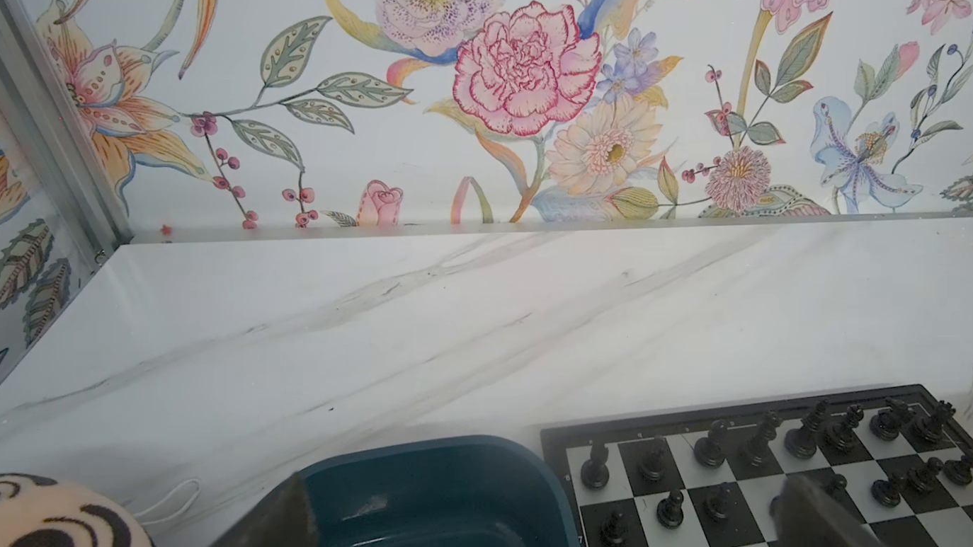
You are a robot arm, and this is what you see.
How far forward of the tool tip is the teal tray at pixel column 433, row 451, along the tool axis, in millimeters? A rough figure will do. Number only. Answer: 128
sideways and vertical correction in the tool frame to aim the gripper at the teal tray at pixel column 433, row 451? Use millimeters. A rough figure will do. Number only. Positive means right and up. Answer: [-61, -134]
